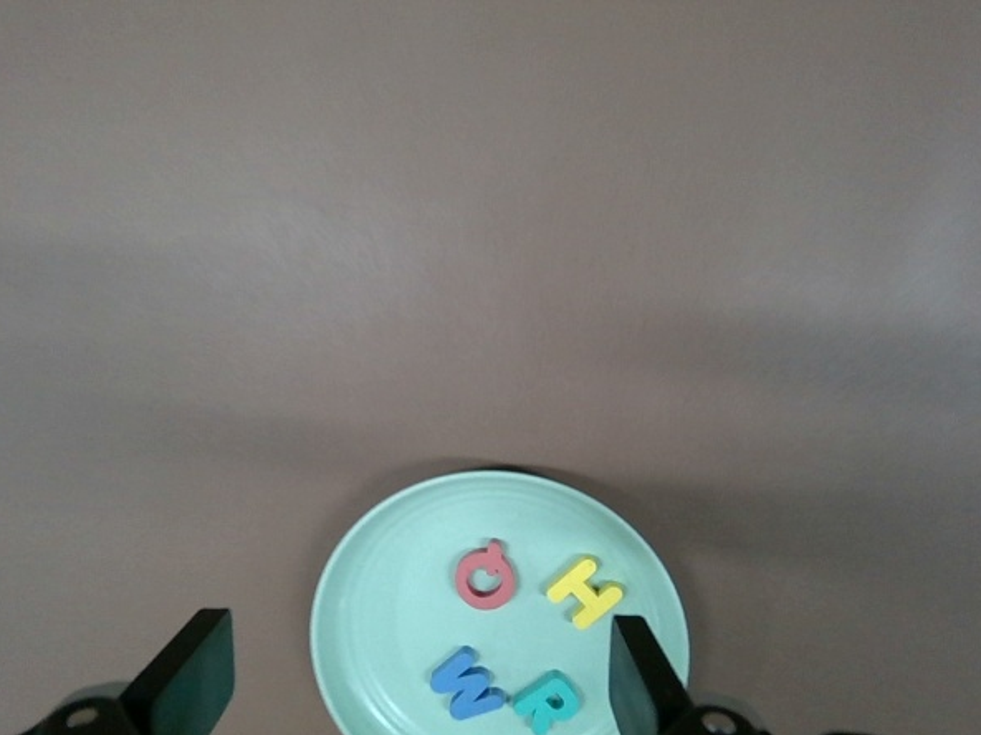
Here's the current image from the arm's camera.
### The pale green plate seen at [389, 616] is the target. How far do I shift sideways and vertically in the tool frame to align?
left: 3.2 centimetres; down: 7.6 centimetres

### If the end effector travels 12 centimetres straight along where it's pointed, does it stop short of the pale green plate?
yes

